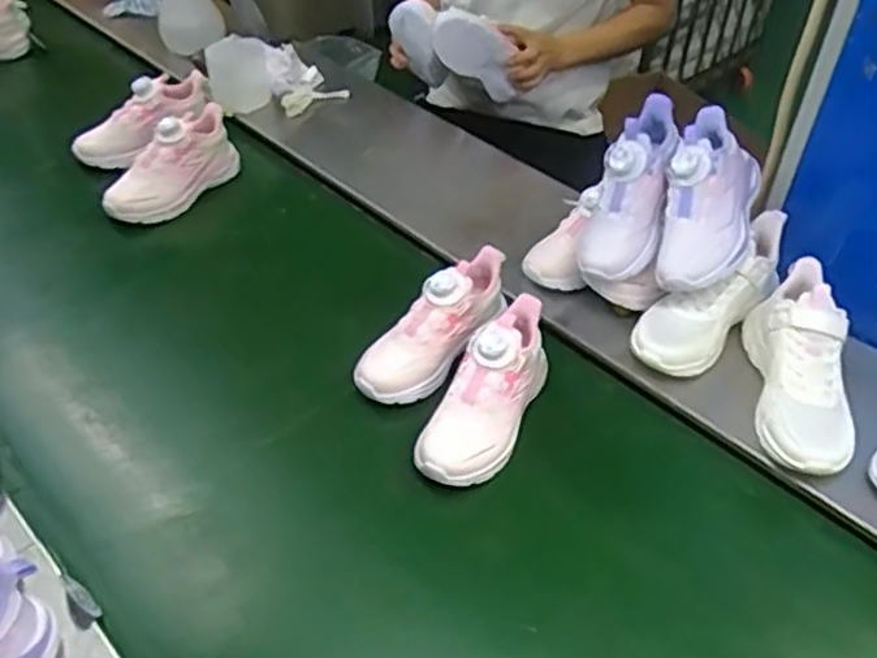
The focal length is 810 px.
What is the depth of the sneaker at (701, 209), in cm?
89.7
